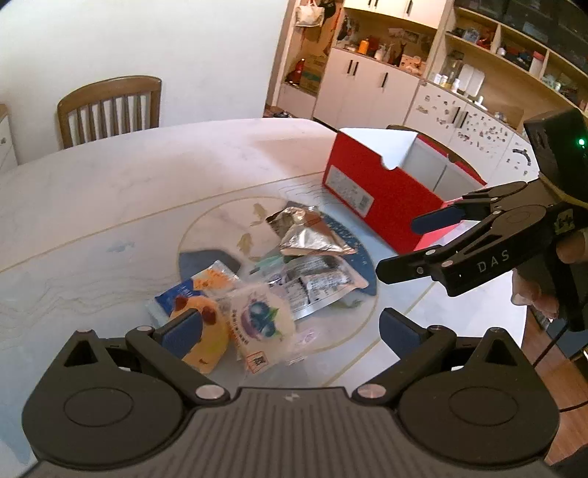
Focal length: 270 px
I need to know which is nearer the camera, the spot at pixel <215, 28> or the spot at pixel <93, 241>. The spot at pixel <93, 241>.
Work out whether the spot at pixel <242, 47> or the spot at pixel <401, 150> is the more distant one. The spot at pixel <242, 47>.
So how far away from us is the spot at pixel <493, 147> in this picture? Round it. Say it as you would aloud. One hundred forty-five centimetres.
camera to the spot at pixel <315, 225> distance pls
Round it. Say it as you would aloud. Thirty-two centimetres.
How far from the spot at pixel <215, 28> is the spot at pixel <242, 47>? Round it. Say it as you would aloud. Fifteen centimetres.
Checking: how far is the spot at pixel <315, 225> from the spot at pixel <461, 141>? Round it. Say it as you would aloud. One hundred ninety-two centimetres.
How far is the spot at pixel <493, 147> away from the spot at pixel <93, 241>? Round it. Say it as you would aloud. Two hundred fifteen centimetres.
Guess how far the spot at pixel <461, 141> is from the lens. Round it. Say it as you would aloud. One hundred sixty-two centimetres.
